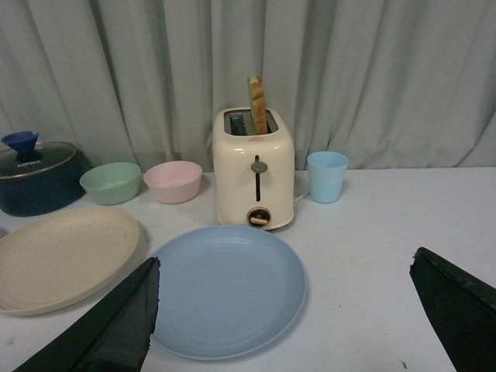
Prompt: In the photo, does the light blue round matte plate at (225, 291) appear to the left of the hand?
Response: Yes

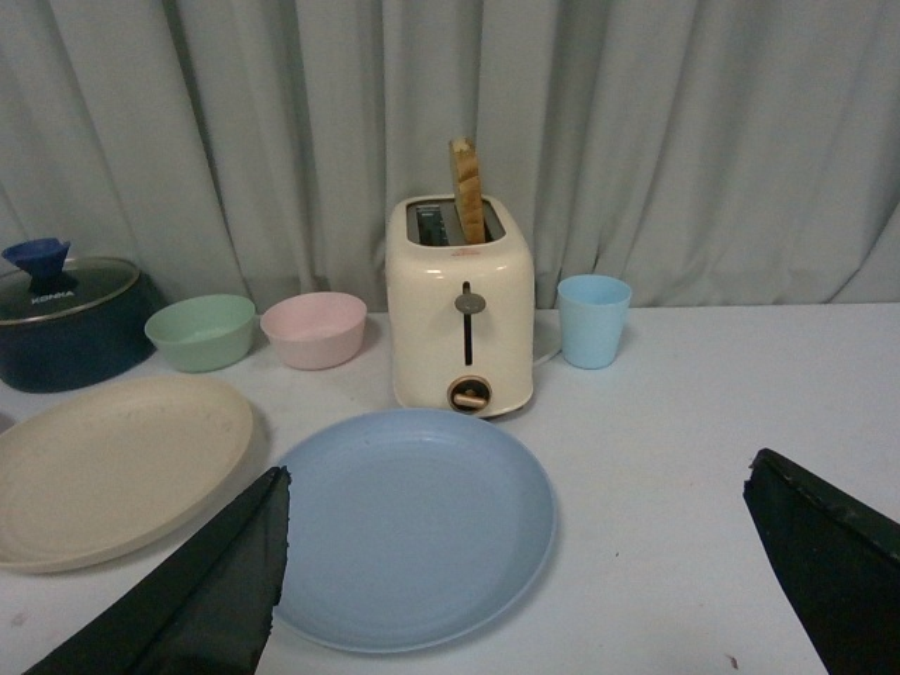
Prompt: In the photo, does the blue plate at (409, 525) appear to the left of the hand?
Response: Yes

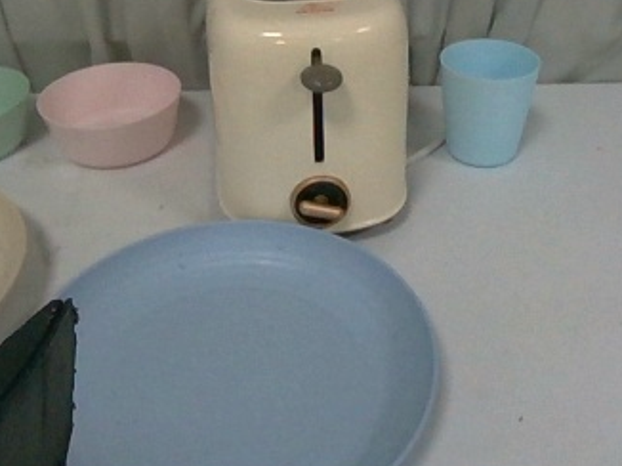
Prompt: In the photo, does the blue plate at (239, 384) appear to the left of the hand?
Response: Yes

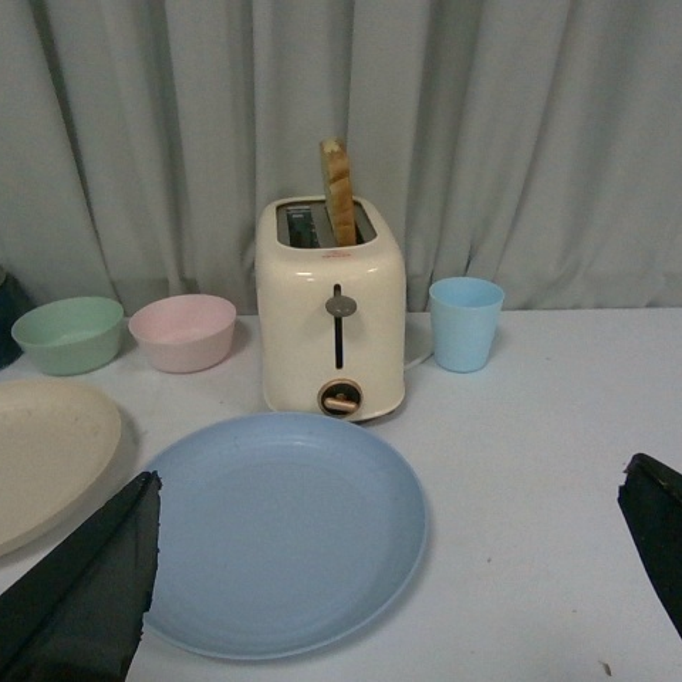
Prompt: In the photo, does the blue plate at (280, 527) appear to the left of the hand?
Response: Yes

